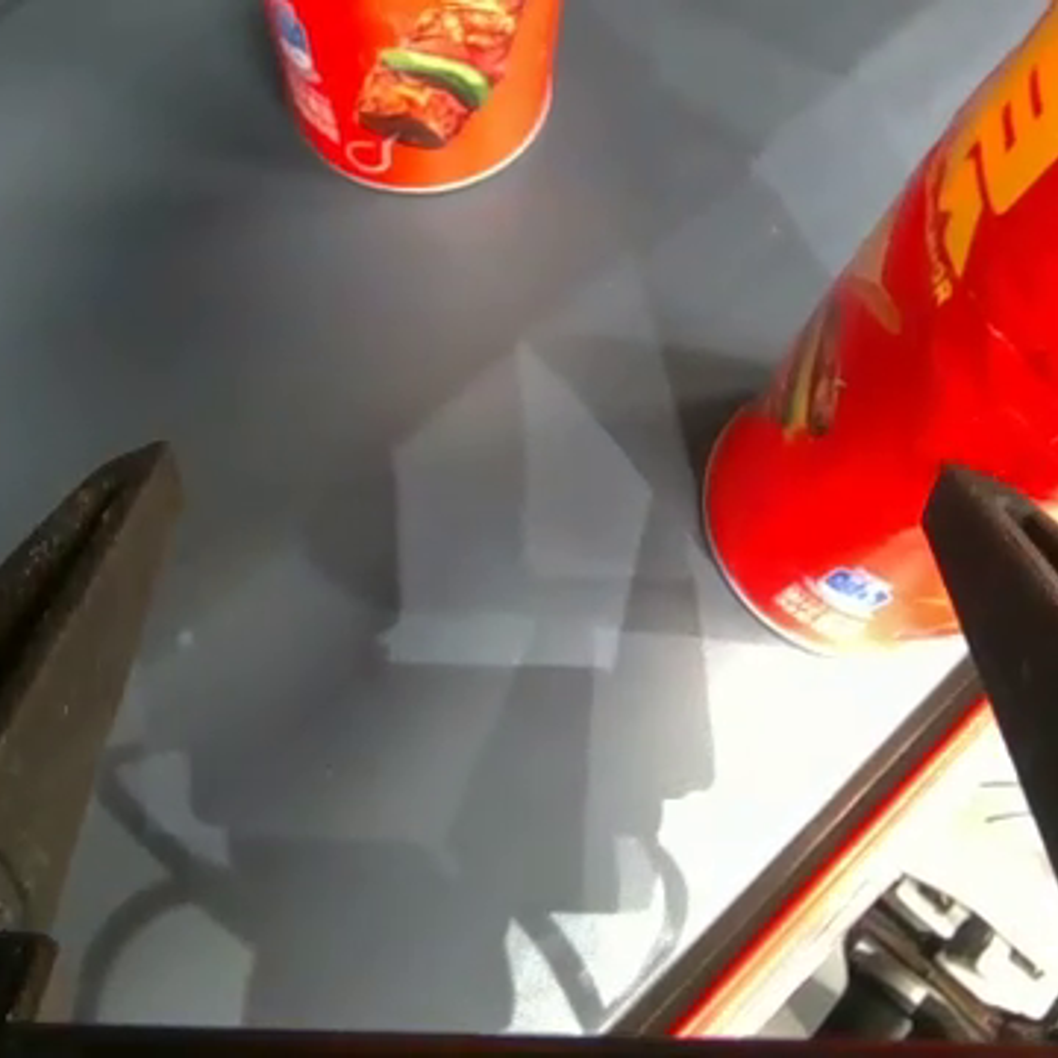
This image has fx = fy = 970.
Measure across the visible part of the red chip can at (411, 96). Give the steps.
Physical size ≈ 6.3 cm
Opposite edges: (289, 96), (551, 96)
Apparent size = 551 - 289 = 262 px
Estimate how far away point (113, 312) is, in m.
0.233
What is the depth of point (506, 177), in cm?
24.4
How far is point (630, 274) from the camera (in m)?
0.236
